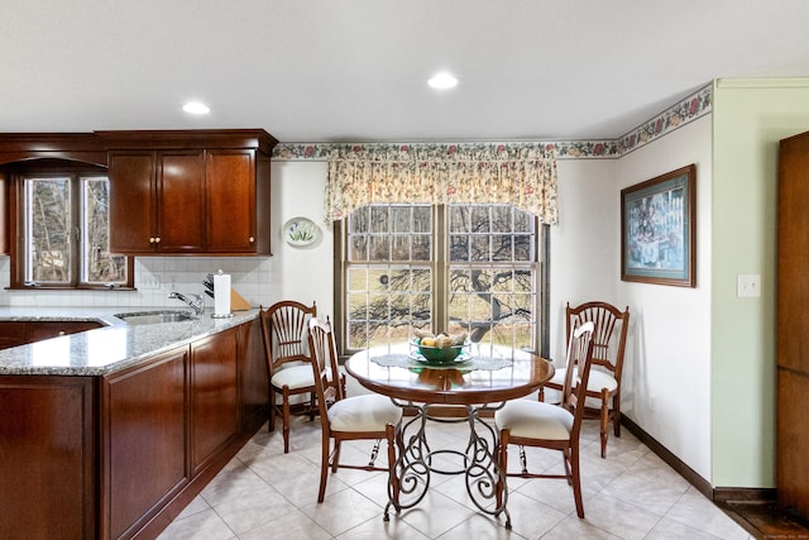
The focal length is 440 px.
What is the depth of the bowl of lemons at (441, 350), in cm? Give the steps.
Edge pixels: (414, 341), (466, 340)
Actual size: about 29.0 cm
Size in the image = sqrt((466 - 414)^2 + (341 - 340)^2) = 52 px
Depth = focal length * actual size / size in the image = 440 * 29.0 / 52 = 245.4 cm
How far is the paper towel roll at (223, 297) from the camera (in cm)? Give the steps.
Edge pixels: (221, 272), (221, 318)
Actual size: about 33.6 cm
Size in the image = 318 - 272 = 46 px
Depth = focal length * actual size / size in the image = 440 * 33.6 / 46 = 321.4 cm
